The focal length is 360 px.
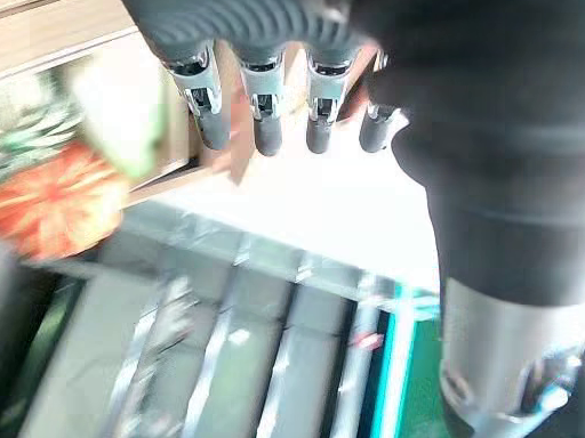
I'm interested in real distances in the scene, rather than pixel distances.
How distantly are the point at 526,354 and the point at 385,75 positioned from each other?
2.22 inches

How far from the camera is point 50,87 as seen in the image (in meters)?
0.447

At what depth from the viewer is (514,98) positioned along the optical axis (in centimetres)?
4.5

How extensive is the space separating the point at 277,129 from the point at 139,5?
8.3 cm

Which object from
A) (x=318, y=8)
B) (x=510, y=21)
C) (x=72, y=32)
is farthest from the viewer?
(x=72, y=32)

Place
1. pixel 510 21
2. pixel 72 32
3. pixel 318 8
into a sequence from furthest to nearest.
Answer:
pixel 72 32, pixel 318 8, pixel 510 21

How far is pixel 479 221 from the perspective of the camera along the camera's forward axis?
0.059 m

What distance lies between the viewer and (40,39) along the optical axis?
1.243 ft

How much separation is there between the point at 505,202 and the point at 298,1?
1.93 inches

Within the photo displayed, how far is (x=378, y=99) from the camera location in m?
0.068

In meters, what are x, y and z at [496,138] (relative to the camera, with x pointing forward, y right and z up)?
(0.050, 0.028, 0.011)

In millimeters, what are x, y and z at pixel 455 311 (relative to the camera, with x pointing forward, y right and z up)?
(70, 32, -18)

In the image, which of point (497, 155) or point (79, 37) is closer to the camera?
point (497, 155)

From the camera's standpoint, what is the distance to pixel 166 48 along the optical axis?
0.090 metres

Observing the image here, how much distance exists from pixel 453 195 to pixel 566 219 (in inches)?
0.61

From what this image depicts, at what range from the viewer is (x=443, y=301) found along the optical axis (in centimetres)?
7.2

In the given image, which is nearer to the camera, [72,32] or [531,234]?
[531,234]

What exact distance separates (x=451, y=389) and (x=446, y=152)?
0.174ft

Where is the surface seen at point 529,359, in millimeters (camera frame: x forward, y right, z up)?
(66, 44, -26)

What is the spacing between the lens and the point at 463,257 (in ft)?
0.209

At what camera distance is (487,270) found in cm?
6.1

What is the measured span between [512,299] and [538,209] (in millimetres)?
18

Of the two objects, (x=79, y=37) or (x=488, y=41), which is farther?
(x=79, y=37)
